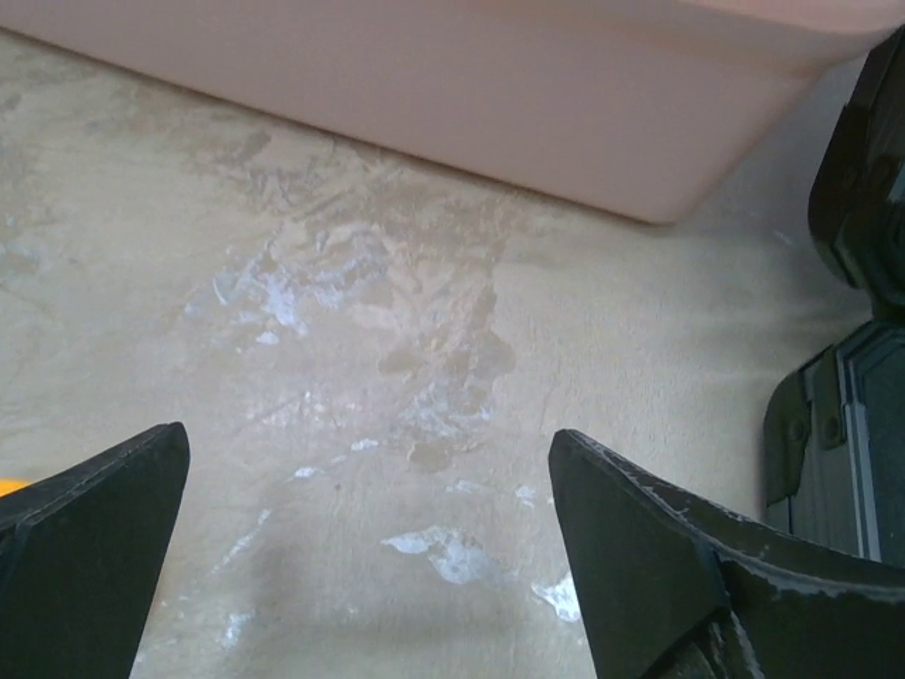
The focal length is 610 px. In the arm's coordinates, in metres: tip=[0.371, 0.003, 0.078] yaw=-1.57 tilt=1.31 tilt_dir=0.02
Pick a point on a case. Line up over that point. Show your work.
Case: at (898, 198)
Where the gripper would land: (382, 500)
Gap right in the image ≈ 0.138 m
Gap up in the image ≈ 0.059 m
Image right, in the arm's axes = (cos(yaw), sin(yaw)) = (cos(-1.57), sin(-1.57)) = (0.001, -1.000)
Image up, in the arm's axes = (-sin(yaw), cos(yaw)) = (1.000, 0.001)
Move = gap right × image right + gap up × image up = 0.138 × (0.001, -1.000) + 0.059 × (1.000, 0.001) = (0.059, -0.138) m
Target = tip + move = (0.371, 0.003) + (0.059, -0.138) = (0.430, -0.135) m
Length of the move = √(0.059² + (-0.138)²) = 0.150 m
Lined up already (within 0.02 m)? 0.150 ≥ 0.02, so no
